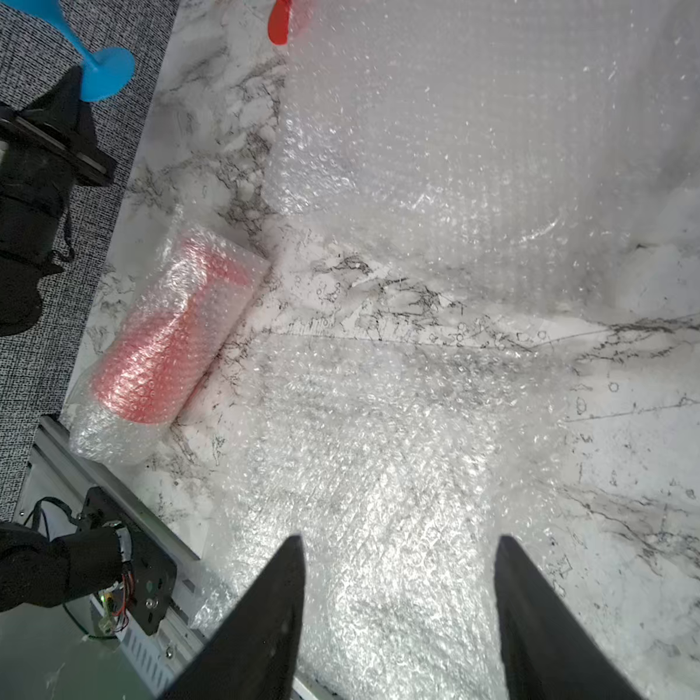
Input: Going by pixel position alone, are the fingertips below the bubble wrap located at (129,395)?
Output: Yes
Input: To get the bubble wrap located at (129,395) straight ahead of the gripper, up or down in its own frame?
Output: Down
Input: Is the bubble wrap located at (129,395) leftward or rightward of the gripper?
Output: Left
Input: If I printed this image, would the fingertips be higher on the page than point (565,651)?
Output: Yes
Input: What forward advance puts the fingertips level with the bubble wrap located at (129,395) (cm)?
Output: 26.3 cm
